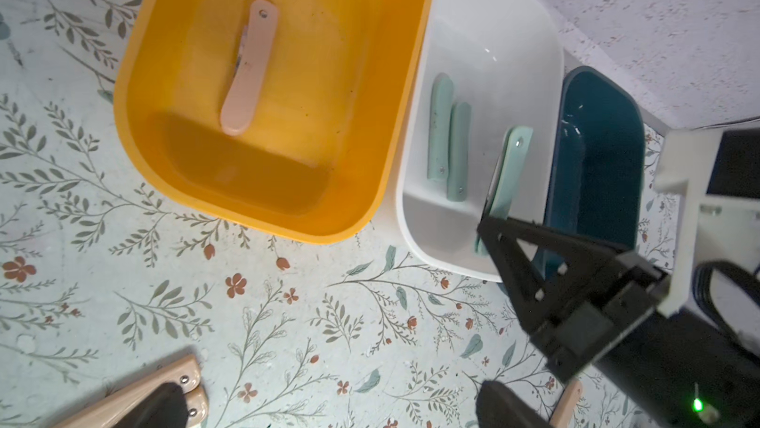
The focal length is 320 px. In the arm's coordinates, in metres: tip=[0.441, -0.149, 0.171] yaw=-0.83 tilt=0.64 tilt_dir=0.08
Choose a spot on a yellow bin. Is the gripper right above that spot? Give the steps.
Yellow bin: at (293, 178)
Spot straight below the gripper: (251, 295)
Offset right in the image: about 0.032 m
Offset up in the image: about 0.086 m
Image right, in the arm's axes = (cos(yaw), sin(yaw)) = (cos(-0.83), sin(-0.83)) = (0.675, -0.738)
Image up, in the arm's axes = (-sin(yaw), cos(yaw)) = (0.738, 0.675)
Move = offset right * image right + offset up * image up = 0.032 * (0.675, -0.738) + 0.086 * (0.738, 0.675) = (0.085, 0.034) m
Target = tip + move = (0.441, -0.149) + (0.085, 0.034) = (0.526, -0.115) m
Distance to move = sqrt(0.085^2 + 0.034^2) = 0.092 m
Lined up (within 0.02 m)? 0.092 >= 0.02, so no
